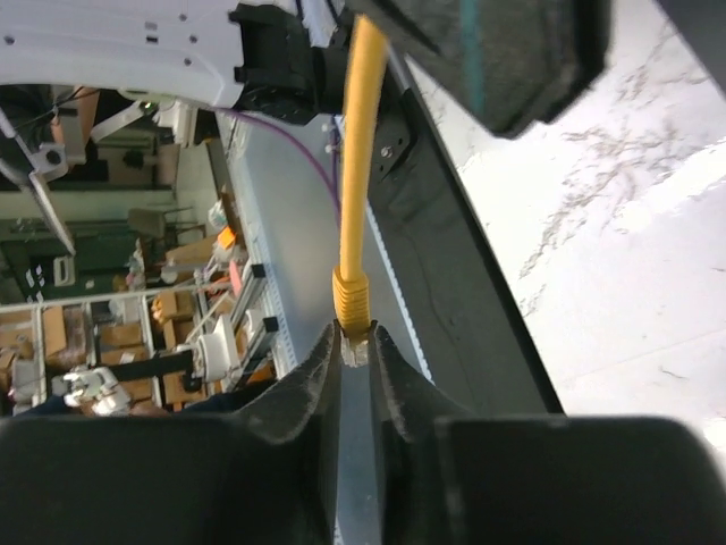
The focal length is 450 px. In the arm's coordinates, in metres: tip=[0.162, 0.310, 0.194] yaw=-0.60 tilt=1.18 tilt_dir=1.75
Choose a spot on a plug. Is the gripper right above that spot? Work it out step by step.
Plug: pixel (353, 304)
Going straight down, the gripper lands at: (648, 285)
Offset right in the image ≈ 0.012 m (measured in the arm's xy plane; from this camera angle, the point appears left of the landing spot)
Offset up in the image ≈ 0.014 m (measured in the arm's xy plane; from this camera angle, the point appears below the landing spot)
Image right, in the arm's axes = (cos(yaw), sin(yaw)) = (cos(-0.60), sin(-0.60)) = (0.825, -0.565)
Image up, in the arm's axes = (-sin(yaw), cos(yaw)) = (0.565, 0.825)
Move = offset right × image right + offset up × image up = 0.012 × (0.825, -0.565) + 0.014 × (0.565, 0.825) = (0.018, 0.005) m
New position = tip + move = (0.162, 0.310) + (0.018, 0.005) = (0.180, 0.315) m
Length of the move = √(0.018² + 0.005²) = 0.019 m
Lined up (within 0.02 m)? 0.019 < 0.02, so yes
